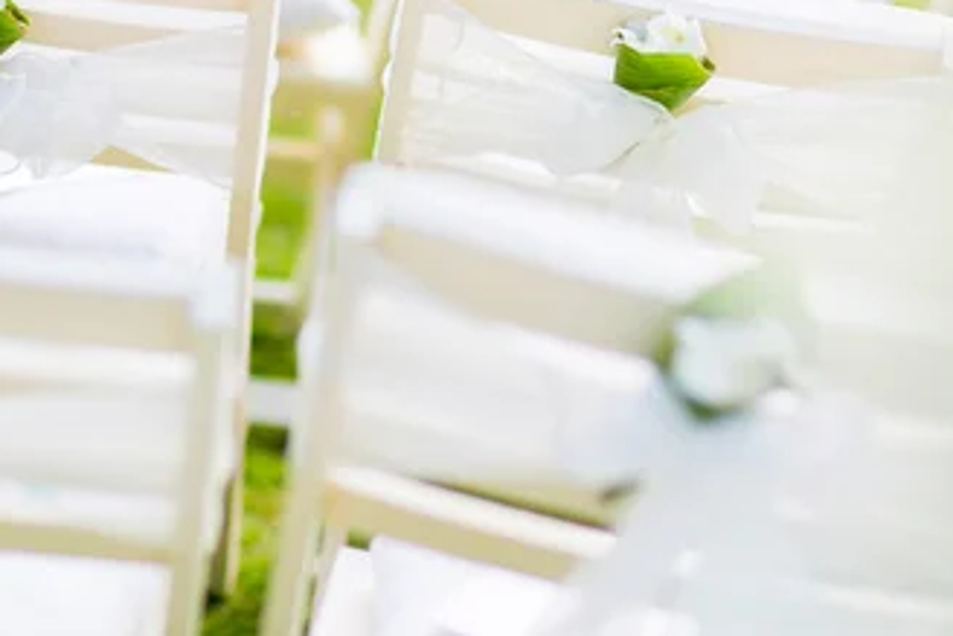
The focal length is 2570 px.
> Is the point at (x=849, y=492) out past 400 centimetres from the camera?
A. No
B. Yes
A
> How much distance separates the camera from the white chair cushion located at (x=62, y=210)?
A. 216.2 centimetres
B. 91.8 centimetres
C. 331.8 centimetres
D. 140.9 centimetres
A
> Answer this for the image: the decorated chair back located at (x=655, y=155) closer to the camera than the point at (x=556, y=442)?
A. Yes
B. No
B
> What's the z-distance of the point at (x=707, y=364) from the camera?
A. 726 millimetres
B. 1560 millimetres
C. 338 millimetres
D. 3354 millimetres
B
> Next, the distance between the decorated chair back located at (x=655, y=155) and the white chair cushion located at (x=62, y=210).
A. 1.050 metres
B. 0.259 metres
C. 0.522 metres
C
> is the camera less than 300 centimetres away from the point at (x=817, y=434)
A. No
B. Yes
B
